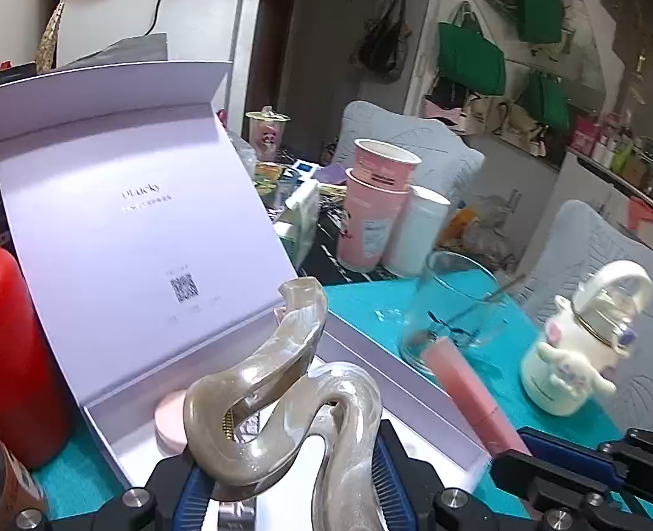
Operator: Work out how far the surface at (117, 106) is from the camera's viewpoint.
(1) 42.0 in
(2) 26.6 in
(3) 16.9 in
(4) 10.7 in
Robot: 4
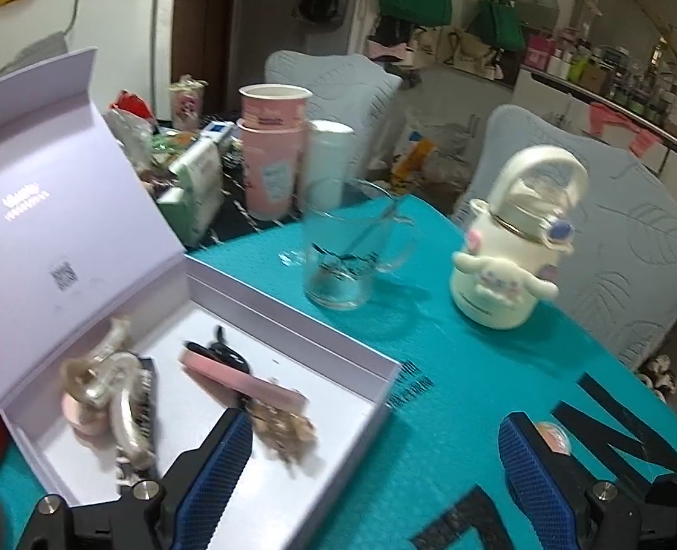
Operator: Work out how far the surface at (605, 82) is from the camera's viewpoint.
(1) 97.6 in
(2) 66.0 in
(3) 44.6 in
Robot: 3
